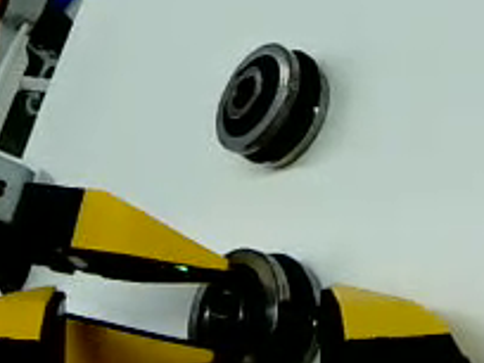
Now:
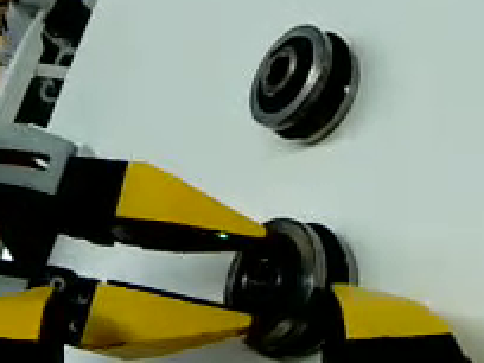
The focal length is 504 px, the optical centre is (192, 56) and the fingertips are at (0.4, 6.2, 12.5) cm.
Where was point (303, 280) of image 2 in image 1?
[267, 311]
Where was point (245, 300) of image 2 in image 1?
[208, 334]
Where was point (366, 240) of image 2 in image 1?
[334, 268]
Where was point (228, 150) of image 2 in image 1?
[193, 176]
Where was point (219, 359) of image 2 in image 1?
out of view
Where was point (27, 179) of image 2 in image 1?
out of view
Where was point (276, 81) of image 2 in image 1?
[242, 104]
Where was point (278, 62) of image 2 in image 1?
[244, 84]
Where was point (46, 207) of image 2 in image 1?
[2, 235]
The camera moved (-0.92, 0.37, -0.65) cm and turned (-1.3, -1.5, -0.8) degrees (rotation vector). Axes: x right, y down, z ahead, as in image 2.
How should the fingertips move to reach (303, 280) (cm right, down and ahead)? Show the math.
In image 1: (267, 311)
Lens distortion: too large to triangulate
Depth ≈ 12.4 cm
Right of the camera ≈ 3.0 cm
Down from the camera ≈ 6.0 cm
From the fingertips = (right, down, depth) − fingertips = (3.0, 6.0, 12.4) − (0.4, 6.2, 12.5) = (2.6, -0.2, -0.1) cm
Between the fingers? maybe
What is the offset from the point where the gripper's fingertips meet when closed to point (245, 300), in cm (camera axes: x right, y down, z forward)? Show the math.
In image 1: (208, 334)
Lens distortion: too large to triangulate
Depth ≈ 13.8 cm
Right of the camera ≈ 1.6 cm
Down from the camera ≈ 7.3 cm
From the fingertips = (right, down, depth) − fingertips = (1.6, 7.3, 13.8) − (0.4, 6.2, 12.5) = (1.2, 1.1, 1.3) cm
Between the fingers? maybe
